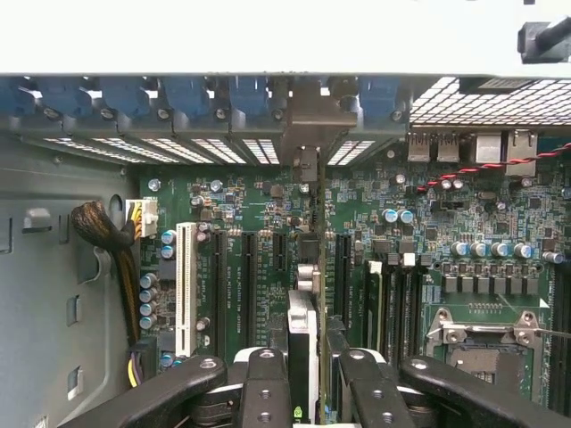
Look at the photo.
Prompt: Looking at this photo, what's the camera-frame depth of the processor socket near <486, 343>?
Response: 22.9 cm

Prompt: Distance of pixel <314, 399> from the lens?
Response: 13.5 cm

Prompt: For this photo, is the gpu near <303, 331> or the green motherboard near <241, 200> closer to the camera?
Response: the gpu

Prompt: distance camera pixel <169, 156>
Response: 18.9 cm

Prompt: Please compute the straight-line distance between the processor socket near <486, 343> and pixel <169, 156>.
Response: 23.0 cm

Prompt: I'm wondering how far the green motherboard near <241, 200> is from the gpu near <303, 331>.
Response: 11.9 cm

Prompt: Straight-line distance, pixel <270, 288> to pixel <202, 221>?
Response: 6.3 cm

